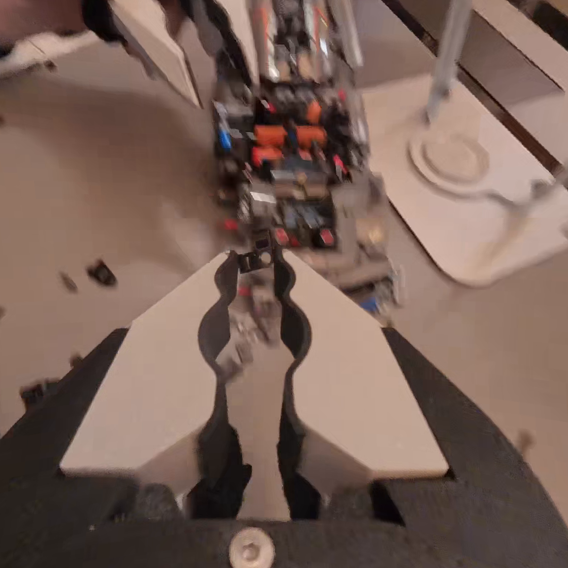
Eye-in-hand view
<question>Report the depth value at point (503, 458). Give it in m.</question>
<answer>It's 0.068 m away.</answer>
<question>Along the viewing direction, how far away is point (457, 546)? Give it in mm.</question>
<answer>Approximately 55 mm.</answer>
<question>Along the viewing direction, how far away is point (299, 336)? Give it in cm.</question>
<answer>It's roughly 10.1 cm from the lens.</answer>
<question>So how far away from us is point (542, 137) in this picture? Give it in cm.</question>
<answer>Close to 41.6 cm.</answer>
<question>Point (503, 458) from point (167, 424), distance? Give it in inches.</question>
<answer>Roughly 2.3 in.</answer>
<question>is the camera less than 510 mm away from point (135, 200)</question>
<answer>Yes</answer>
